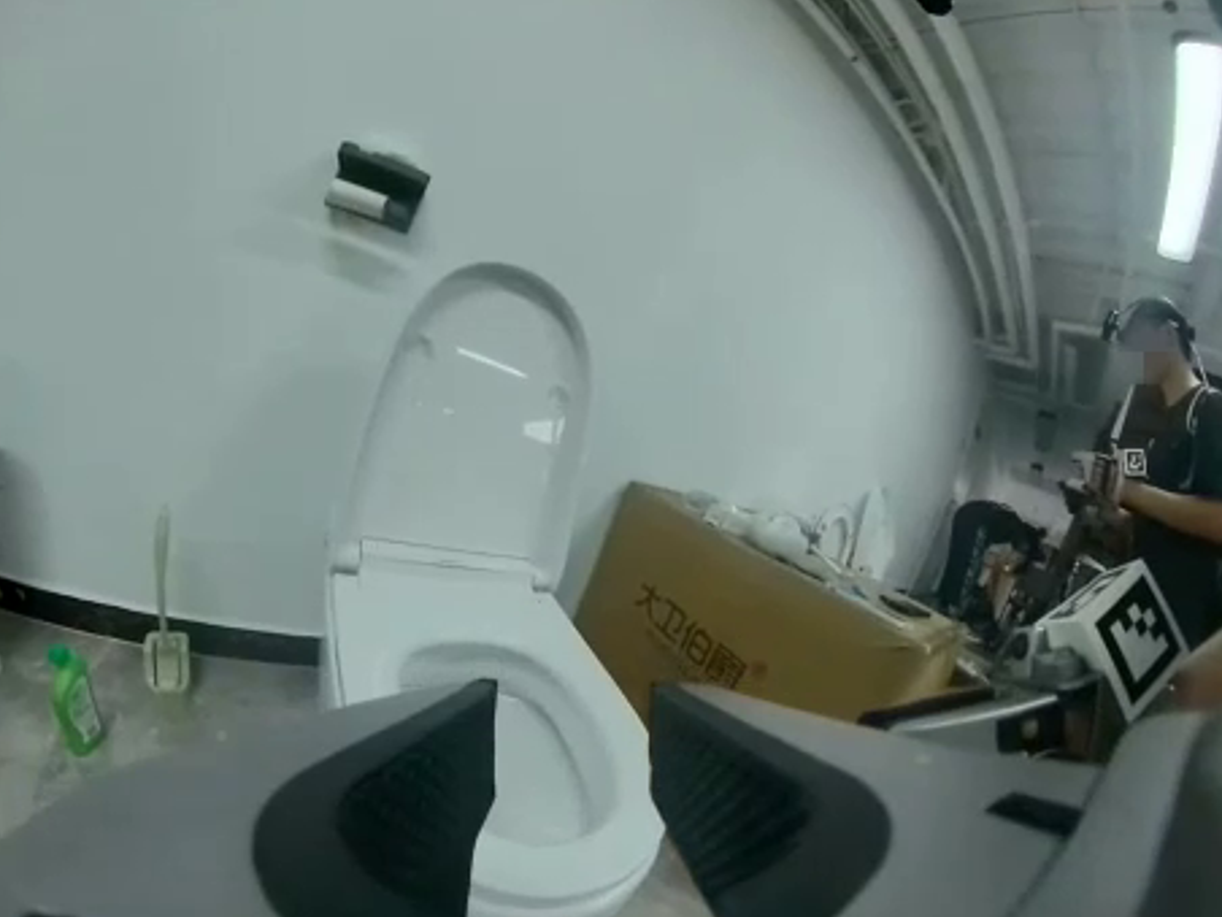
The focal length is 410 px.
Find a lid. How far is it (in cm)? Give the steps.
Pixel: (474, 436)
Edge pixels: (449, 555), (497, 267)
Size in pixels = √((497 − 449)² + (555 − 267)²) = 292 px
Actual size ≈ 49.0 cm
Distance from the camera = focal length × actual size ÷ size in pixels = 410 × 49.0 ÷ 292 = 68.8 cm
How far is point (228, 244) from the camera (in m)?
0.547
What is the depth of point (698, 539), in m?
0.873
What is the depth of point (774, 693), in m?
0.640
